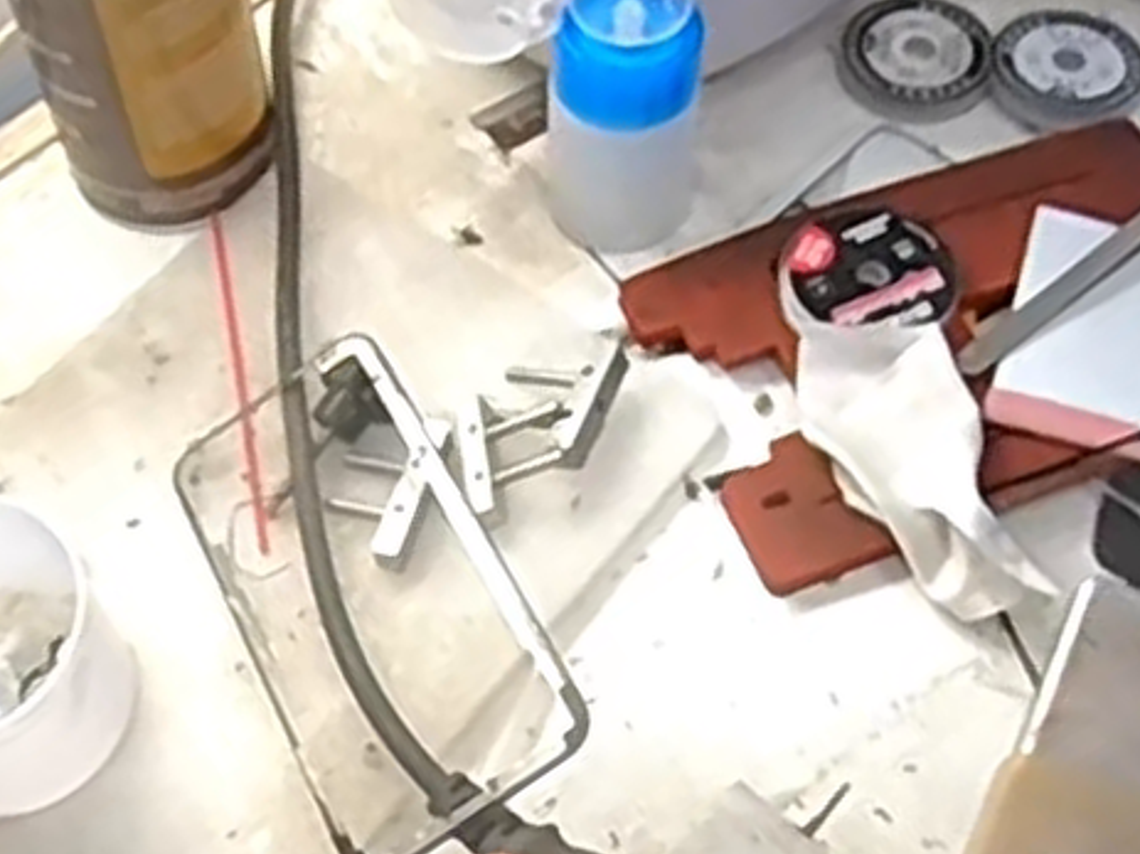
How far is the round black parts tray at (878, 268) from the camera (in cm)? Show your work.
Opposite edges: (777, 270), (956, 270)
Physical size ≈ 5.1 cm
Size in the image = 956 - 777 = 179 px
Focal length ≈ 1580 px
Depth = focal length * physical size / size in the image = 1580 * 5.1 / 179 = 45.0 cm
